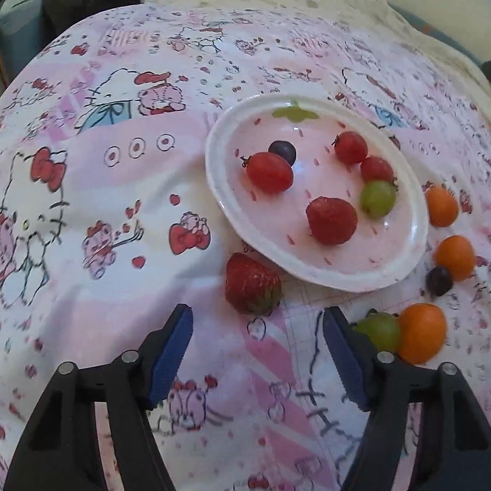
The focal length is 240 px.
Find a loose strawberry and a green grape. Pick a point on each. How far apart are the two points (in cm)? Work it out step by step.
Loose strawberry: pixel (252, 284), depth ≈ 12.2 cm
Green grape: pixel (381, 329), depth ≈ 12.9 cm
Difference across the image ≈ 8.7 cm
Depth difference = 12.9 - 12.2 = 0.7 cm
Total distance = √(difference across the image² + depth difference²) = √(8.7² + 0.7²) = 8.7 cm
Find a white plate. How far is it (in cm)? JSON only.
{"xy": [217, 182], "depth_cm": 14.6}
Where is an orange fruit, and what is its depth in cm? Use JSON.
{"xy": [422, 327], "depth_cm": 12.0}
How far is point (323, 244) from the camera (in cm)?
16.8
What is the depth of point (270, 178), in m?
0.16
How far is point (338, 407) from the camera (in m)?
0.12
